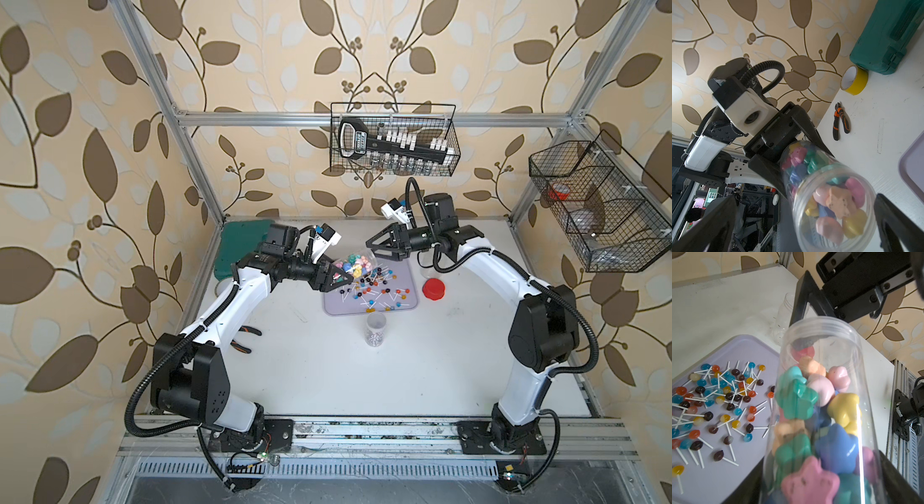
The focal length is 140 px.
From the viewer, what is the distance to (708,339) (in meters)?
0.379

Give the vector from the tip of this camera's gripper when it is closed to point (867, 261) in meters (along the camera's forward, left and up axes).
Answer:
(0.041, -0.052, 0.163)

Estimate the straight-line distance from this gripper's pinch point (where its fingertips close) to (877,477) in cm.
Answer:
3.5

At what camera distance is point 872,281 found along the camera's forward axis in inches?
5.58

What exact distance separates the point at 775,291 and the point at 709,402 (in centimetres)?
44.7

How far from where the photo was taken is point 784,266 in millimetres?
719

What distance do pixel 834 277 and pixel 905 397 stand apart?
1.888 feet

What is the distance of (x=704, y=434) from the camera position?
286 millimetres

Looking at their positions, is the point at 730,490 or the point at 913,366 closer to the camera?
the point at 730,490

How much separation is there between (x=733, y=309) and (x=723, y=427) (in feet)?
1.042

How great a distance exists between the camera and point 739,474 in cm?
27.1

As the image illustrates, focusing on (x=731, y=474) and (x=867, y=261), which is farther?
(x=731, y=474)

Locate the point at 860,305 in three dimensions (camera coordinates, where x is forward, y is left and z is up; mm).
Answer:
(156, -75, 80)

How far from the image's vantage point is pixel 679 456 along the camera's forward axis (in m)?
0.263

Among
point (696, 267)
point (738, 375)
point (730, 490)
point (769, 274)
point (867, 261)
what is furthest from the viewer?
point (769, 274)

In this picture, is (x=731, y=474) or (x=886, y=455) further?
(x=886, y=455)

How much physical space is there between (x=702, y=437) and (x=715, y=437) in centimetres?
1.9

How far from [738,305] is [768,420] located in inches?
13.27

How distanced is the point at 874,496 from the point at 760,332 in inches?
17.54

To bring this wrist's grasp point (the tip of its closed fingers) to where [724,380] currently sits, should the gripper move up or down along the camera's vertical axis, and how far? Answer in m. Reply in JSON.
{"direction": "up", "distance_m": 0.045}

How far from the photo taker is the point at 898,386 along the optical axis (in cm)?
55.9

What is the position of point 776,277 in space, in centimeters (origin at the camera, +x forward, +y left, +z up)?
(61.4, 8.3, 39.2)

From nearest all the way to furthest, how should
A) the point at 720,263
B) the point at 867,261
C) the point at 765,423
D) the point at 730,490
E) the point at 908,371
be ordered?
the point at 867,261 → the point at 730,490 → the point at 765,423 → the point at 720,263 → the point at 908,371

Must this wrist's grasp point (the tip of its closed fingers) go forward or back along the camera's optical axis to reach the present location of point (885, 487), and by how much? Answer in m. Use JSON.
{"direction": "back", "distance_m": 0.031}

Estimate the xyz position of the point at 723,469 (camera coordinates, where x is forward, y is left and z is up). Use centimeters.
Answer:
(26.8, 12.1, -14.6)

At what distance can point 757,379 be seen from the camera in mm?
364

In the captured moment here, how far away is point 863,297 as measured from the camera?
14.8cm
